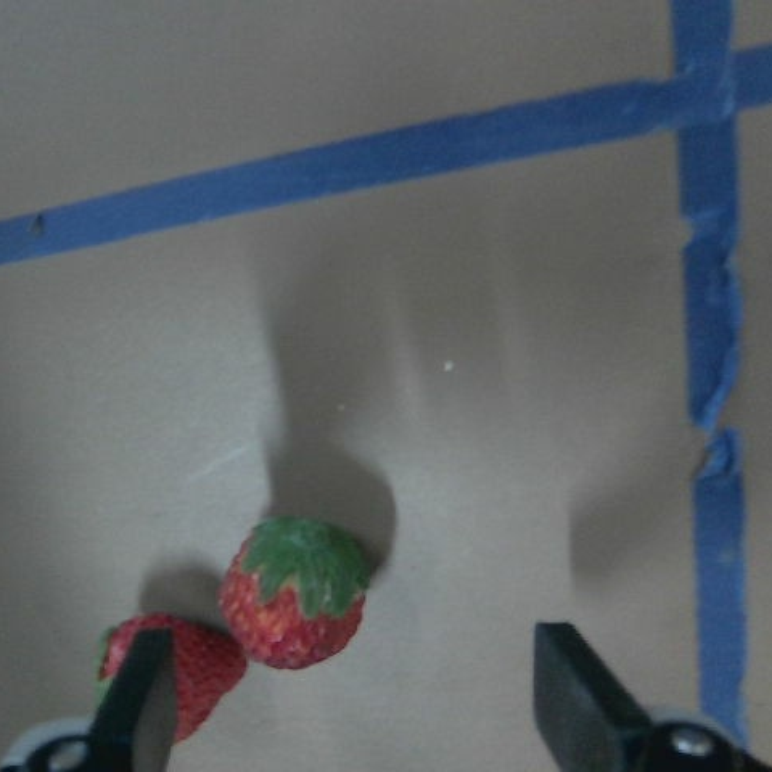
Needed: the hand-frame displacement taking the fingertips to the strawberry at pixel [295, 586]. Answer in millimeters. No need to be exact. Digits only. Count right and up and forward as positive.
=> [-12, 18, -6]
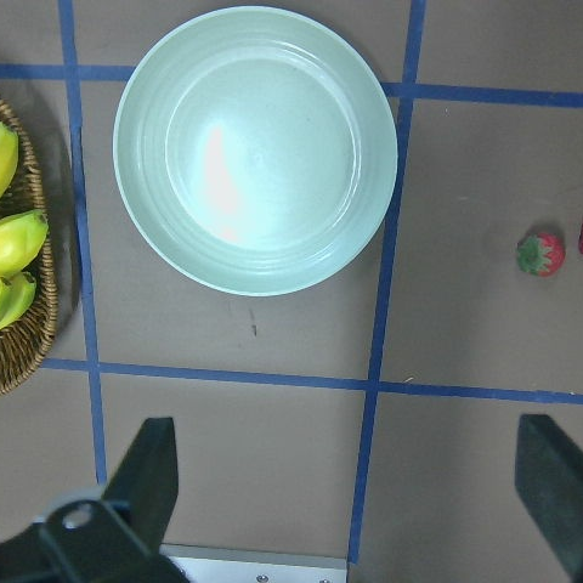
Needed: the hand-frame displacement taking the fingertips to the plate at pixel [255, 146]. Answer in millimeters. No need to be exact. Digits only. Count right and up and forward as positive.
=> [-53, 88, 270]
